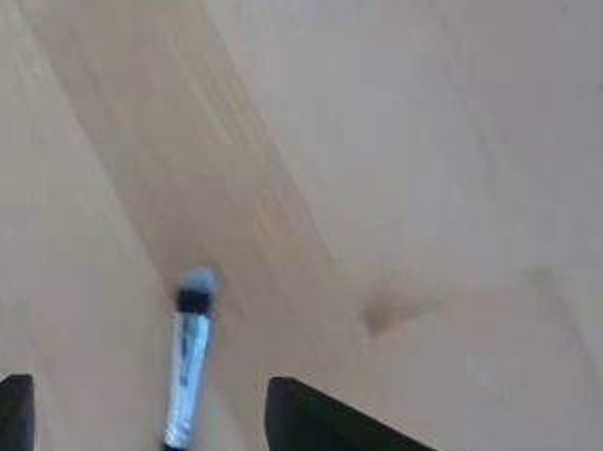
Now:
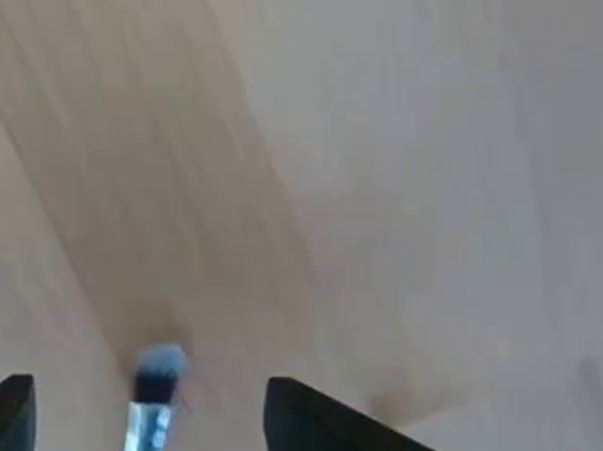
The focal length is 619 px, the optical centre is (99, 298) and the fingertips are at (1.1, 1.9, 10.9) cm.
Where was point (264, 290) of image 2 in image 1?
[270, 224]
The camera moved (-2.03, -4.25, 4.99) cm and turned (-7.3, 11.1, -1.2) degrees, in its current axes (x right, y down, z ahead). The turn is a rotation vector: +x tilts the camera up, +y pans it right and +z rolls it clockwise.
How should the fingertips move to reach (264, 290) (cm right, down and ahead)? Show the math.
In image 1: (270, 224)
Lens distortion: small
Corrected for the turn = (270, 224) rotated by (7.3, -11.1, 1.2) degrees = (151, 148)
Shift in y = 148 - 290 = -142 px
Pixels from centre = 148 - 298 = -150 px
Depth = (focal length × move down - pixels from centre × move ahead) / shift = (619 × (-4.25) - (-150) × 4.99) / (-142) = (-2630.75 - (-748.5)) / (-142) = -1882.25 / (-142) = 13.3 cm
Right of the camera = (x - centre x) × depth / focal length = (264 - 99) × 13.3 / 619 = 3.5 cm
Down from the camera = (y - centre y) × depth / focal length = (290 - 298) × 13.3 / 619 = -0.2 cm
Offset = (right, down, depth) - fingertips = (3.5, -0.2, 13.3) - (1.1, 1.9, 10.9) = (2.4, -2.1, 2.4) cm
Between the fingers? no
